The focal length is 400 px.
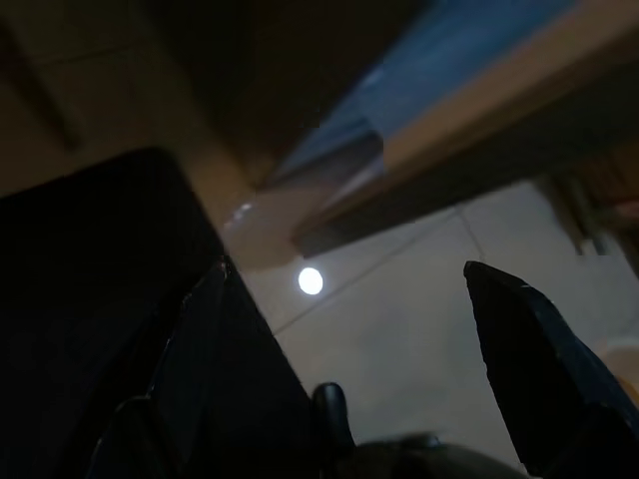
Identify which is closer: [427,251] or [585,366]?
[585,366]

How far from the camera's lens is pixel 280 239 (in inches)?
29.73

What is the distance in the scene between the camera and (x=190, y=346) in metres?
0.082

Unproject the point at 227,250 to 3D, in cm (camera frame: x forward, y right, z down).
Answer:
(72.0, -16.7, 2.0)

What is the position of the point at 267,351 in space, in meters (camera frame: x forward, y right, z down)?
(0.715, -0.094, 0.200)

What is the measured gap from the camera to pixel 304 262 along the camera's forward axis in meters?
0.764

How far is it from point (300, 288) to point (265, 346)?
12.3 cm

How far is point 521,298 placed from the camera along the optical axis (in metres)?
0.083

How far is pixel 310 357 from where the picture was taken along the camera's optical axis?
74.4 centimetres

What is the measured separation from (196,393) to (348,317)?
72.0 cm

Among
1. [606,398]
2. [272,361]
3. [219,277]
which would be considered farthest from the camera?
[272,361]

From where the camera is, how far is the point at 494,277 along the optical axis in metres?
0.094

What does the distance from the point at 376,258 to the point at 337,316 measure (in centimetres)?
14.9

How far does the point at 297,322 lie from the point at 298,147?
326mm

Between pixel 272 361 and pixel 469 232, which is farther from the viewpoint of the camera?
pixel 469 232

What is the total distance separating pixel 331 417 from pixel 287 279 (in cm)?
26.0

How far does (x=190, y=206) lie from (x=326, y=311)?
1.061 feet

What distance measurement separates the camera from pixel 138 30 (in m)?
0.863

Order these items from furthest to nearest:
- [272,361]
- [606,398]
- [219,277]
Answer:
1. [272,361]
2. [219,277]
3. [606,398]

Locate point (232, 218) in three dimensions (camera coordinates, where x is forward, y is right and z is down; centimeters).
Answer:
(73.3, -16.1, -4.0)

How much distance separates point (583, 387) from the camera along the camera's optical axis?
0.217 feet

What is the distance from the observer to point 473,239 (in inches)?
39.27

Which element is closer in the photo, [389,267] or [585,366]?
[585,366]
